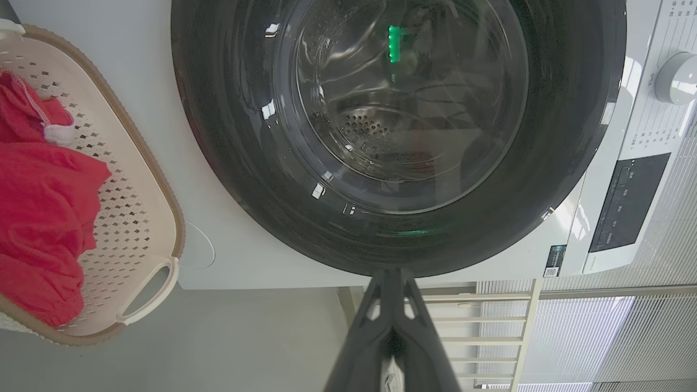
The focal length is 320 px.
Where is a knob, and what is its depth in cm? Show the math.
Position in the image: (684, 75)
Edges: (676, 104), (689, 52)
Apparent size = sqrt((689 - 676)**2 + (104 - 52)**2) = 54 px
True size ~ 5.4 cm
Depth = focal length * true size / apparent size = 320 * 5.4 / 54 = 32.0 cm
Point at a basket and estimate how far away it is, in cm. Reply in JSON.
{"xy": [139, 224], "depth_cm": 42.1}
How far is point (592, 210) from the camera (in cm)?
44.0
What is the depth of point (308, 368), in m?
1.203
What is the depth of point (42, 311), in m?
0.285
